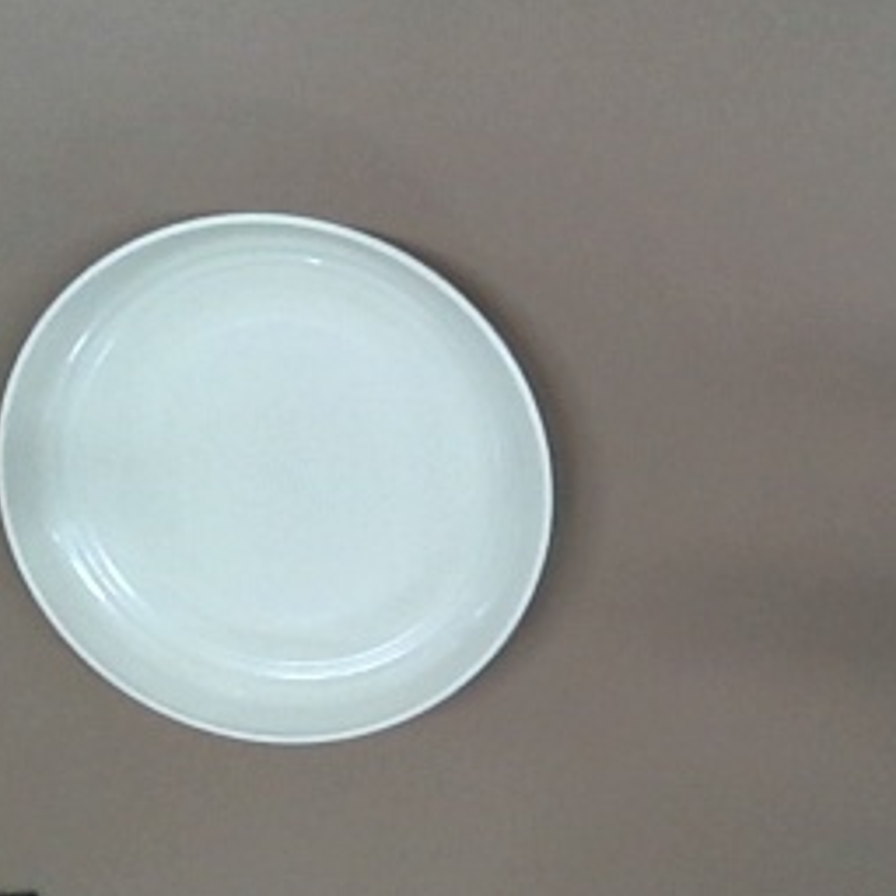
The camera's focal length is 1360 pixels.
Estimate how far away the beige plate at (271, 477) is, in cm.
49.2
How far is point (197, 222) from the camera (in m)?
0.459
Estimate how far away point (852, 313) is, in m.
0.483
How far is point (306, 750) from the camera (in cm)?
54.0
